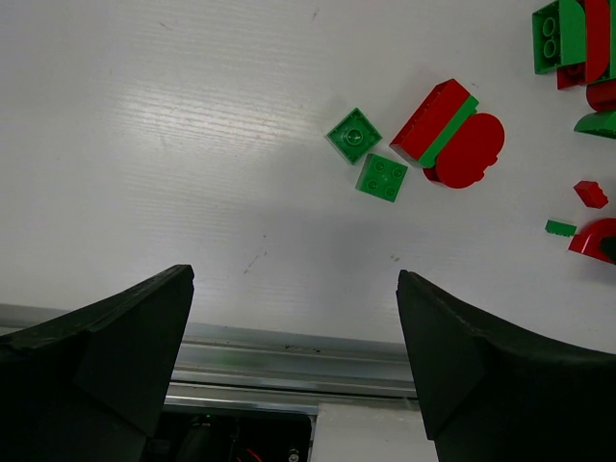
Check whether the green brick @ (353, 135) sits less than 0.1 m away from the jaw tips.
No

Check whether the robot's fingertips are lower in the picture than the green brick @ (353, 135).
Yes

